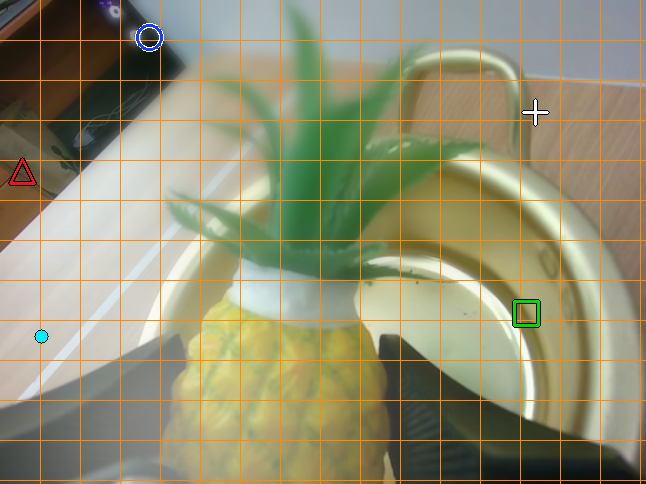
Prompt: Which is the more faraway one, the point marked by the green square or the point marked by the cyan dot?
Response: point marked by the cyan dot

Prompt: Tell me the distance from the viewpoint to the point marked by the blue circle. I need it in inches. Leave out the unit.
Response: 83.3

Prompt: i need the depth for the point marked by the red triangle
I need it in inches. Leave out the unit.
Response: 70.9

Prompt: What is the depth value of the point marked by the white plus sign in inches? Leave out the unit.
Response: 9.2

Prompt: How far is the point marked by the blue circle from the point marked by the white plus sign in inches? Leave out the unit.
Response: 95.3

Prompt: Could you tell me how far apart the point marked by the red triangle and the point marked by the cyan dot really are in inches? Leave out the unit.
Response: 76.8

